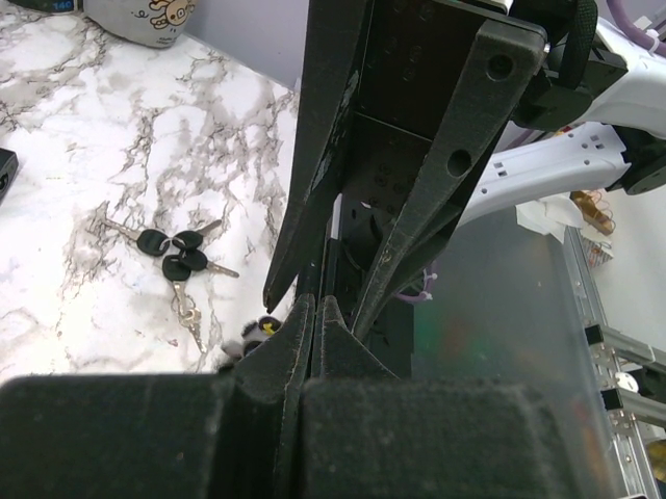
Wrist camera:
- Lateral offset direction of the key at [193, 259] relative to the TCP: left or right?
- Left
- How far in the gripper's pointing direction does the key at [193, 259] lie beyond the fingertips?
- Approx. 17.1 centimetres
